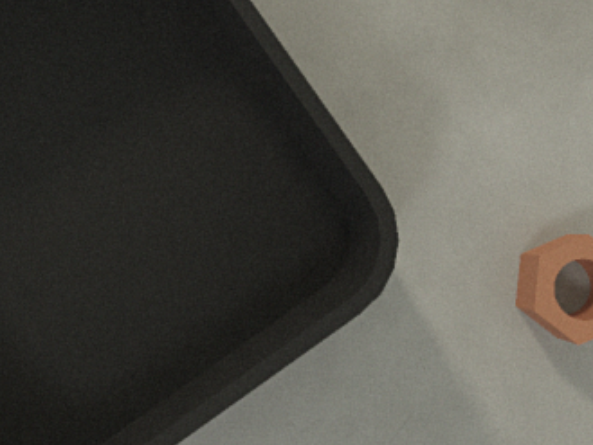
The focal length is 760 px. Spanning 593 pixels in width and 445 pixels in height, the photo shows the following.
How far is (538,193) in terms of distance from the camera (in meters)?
0.280

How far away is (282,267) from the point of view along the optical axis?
0.268 metres

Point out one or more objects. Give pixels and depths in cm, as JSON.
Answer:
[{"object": "bin", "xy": [17, 177], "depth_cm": 26.1}]

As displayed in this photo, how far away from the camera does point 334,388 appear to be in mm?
273

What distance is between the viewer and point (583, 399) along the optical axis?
0.280m

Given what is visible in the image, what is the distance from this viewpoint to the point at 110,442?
0.830 ft

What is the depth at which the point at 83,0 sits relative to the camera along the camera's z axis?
0.863 ft
